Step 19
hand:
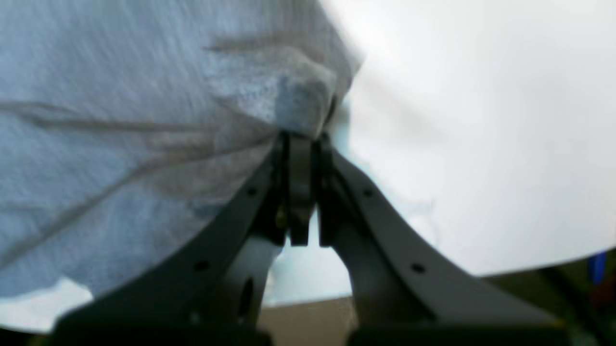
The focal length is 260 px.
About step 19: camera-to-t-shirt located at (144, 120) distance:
6 inches
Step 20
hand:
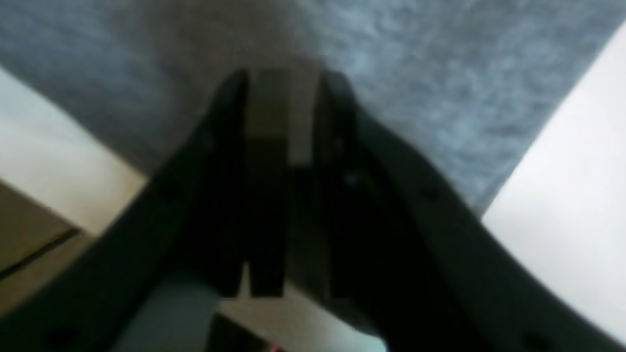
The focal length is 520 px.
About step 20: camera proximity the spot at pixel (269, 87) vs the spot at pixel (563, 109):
the spot at pixel (269, 87)
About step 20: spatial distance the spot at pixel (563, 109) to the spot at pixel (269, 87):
3 inches
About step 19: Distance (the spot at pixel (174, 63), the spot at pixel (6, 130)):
4 inches
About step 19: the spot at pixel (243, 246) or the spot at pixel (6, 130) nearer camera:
the spot at pixel (243, 246)
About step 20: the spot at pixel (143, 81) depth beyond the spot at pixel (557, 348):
4 inches
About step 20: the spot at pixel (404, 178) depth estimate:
3 inches
